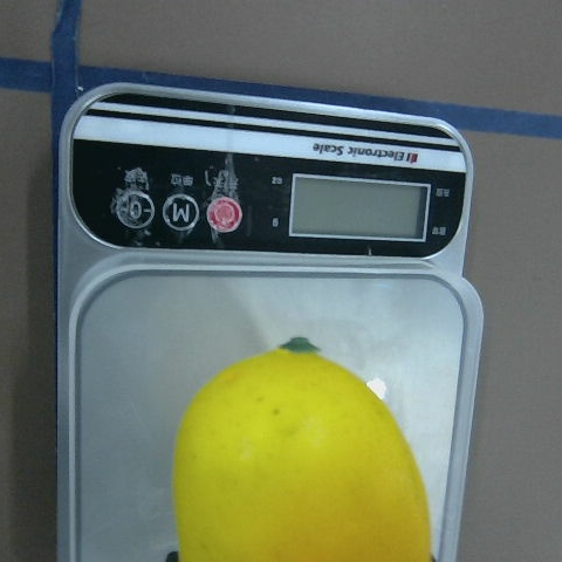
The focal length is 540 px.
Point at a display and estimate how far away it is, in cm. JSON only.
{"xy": [333, 207], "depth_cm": 19.4}
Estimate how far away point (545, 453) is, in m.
0.27
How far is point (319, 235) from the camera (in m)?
0.19
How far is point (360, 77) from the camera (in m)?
0.21
